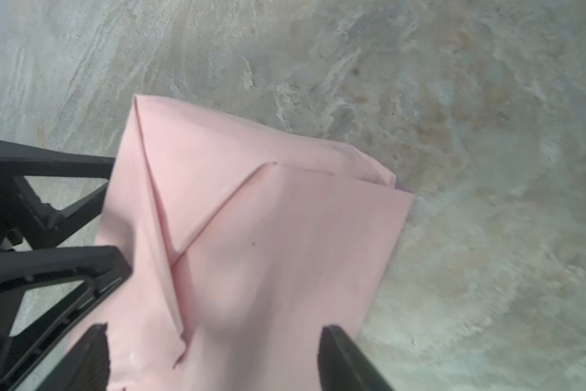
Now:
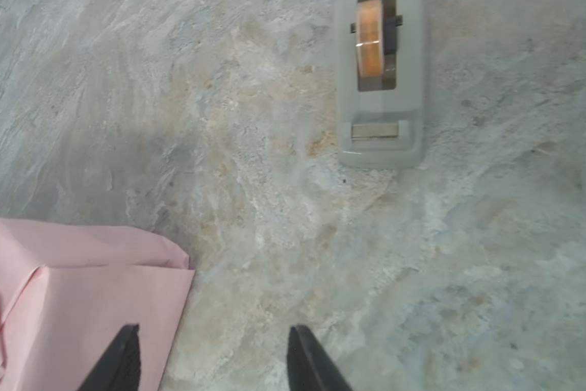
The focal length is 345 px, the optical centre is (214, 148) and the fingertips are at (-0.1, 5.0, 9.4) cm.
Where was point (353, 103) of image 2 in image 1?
out of view
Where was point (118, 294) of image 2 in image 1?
[342, 220]
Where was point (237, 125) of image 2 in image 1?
out of view
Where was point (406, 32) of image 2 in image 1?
out of view
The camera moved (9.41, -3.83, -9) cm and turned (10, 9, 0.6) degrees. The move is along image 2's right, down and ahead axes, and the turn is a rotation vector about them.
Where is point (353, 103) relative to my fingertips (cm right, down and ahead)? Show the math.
In image 1: out of view, so can't triangulate
Estimated depth ~ 22.8 cm
Right of the camera ~ 9.3 cm
Down from the camera ~ -2.8 cm
From the fingertips = (right, down, depth) - fingertips = (9.3, -2.8, 22.8) - (-0.1, 5.0, 9.4) = (9.4, -7.8, 13.4) cm
If I closed now, would that point be between the fingertips? no
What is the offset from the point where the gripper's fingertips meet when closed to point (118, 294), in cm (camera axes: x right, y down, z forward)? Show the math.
In image 1: (342, 220)
Lens distortion: small
With the camera's turn undone = (342, 220) rotated by (-10, -9, -0.6) degrees = (289, 280)
Parallax in x = 289 - 118 = 171 px
Pixels from centre = 289 - 214 = 75 px
Depth = (focal length * move right - pixels from centre * move ahead) / parallax = (345 * 9.41 - 75 * (-9)) / 171 = (3246.45 - (-675)) / 171 = 3921.45 / 171 = 22.9 cm
Right of the camera ~ -6.3 cm
Down from the camera ~ 9.1 cm
From the fingertips = (right, down, depth) - fingertips = (-6.3, 9.1, 22.9) - (-0.1, 5.0, 9.4) = (-6.2, 4.1, 13.5) cm
If I closed now, would that point be between the fingertips? no
